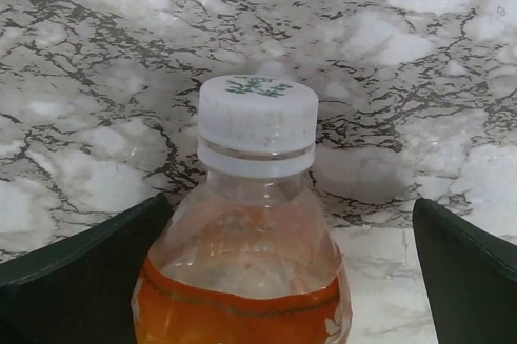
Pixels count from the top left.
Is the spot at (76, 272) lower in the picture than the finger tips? yes
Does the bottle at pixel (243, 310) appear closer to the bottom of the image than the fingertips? yes
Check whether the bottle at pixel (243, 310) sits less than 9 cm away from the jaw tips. yes
